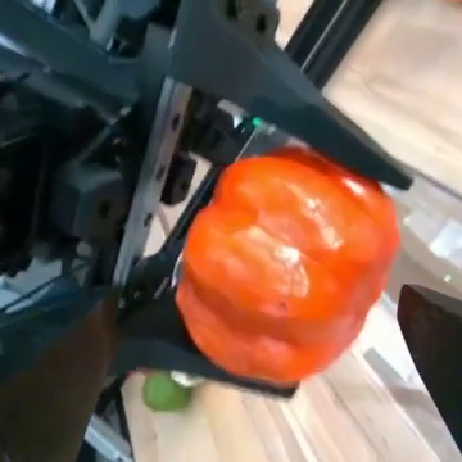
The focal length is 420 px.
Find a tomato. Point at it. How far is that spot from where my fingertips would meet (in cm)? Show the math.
Where the fingertips would meet: pixel (266, 304), depth ≈ 10.9 cm
Tomato: pixel (290, 245), depth ≈ 11.3 cm
Ahead = object depth − fingertip depth = 11.3 − 10.9 = 0.4 cm
Right of the fingertips ≈ 0.7 cm
Down from the fingertips ≈ -1.5 cm
Total distance = √(ahead² + right² + down²) = √(0.4² + 0.7² + (-1.5)²) = 1.7 cm
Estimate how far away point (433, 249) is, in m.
0.279
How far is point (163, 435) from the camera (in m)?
0.460
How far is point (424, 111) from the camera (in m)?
0.315
